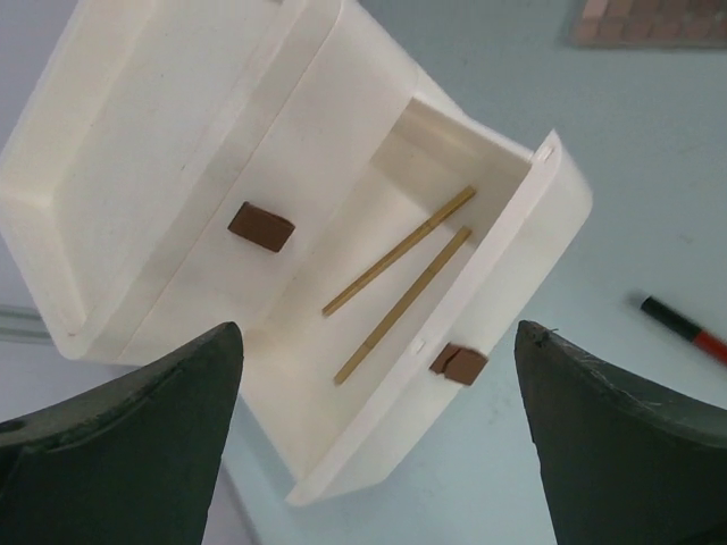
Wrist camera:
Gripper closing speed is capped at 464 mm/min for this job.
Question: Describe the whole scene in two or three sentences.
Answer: A white box-like container with an open compartment sits at an angle on a pale grey-blue surface, with two thin wooden sticks inside and small brown blocks attached to its sides. Two dark gripper fingers reach in from the bottom of the view. A black and red pen-like object lies at the right, and part of a brownish checkered object shows at the top right.

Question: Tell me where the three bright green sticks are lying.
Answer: There are only two sticks, and they are tan rather than green, lying inside the open compartment of the white container.

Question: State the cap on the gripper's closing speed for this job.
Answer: 464 mm/min

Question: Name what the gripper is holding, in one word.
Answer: Nothing

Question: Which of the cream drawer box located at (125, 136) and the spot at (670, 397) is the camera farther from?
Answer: the cream drawer box located at (125, 136)

